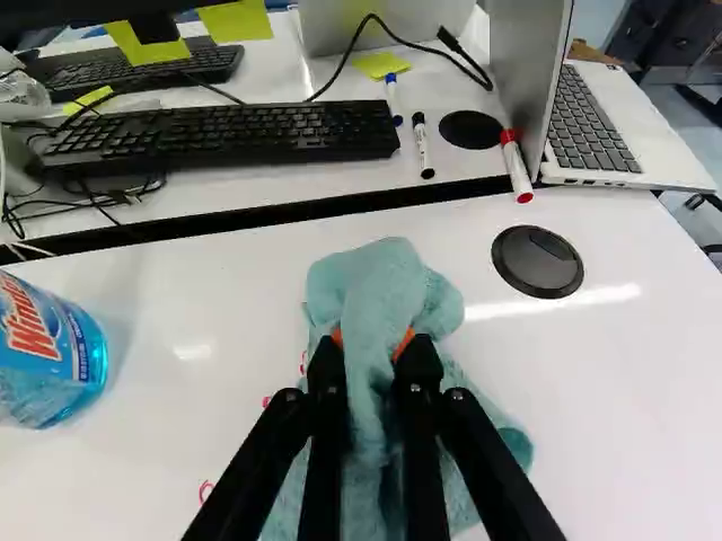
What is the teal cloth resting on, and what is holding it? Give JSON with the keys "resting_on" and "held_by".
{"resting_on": "white table", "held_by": "gripper fingers"}
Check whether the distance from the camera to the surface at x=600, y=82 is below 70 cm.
yes
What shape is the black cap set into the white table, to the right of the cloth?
Round, like a disc
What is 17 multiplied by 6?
102
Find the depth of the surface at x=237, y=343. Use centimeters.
approx. 23.9 cm
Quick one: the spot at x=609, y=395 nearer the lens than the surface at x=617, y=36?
yes
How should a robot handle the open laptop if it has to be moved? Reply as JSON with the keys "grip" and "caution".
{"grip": "close the lid gently, then hold it by the base", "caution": "do not lift it by the screen or pull on any cables"}
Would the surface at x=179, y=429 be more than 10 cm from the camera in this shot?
yes
